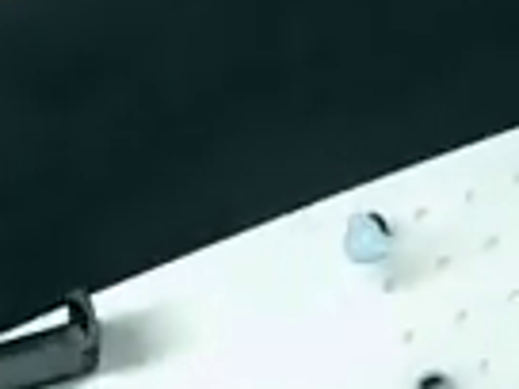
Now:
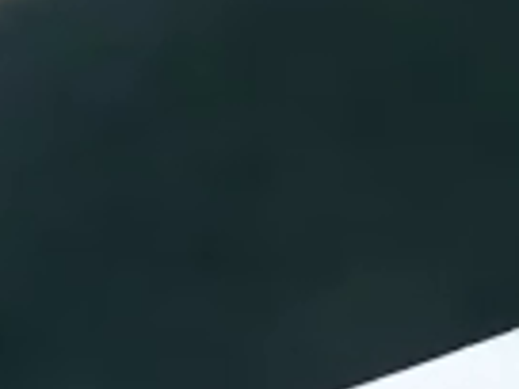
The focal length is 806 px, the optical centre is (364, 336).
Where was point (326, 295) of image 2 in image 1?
[386, 116]
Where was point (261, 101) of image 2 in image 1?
out of view
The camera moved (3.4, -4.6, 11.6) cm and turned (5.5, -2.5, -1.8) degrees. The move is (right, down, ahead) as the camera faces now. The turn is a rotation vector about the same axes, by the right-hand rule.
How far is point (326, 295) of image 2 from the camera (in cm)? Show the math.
In image 1: (386, 116)
Lens distortion: too large to triangulate
Depth by eye ≈ 19.7 cm
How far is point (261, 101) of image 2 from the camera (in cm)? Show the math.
In image 1: out of view, so can't triangulate
Depth by eye ≈ 21.4 cm
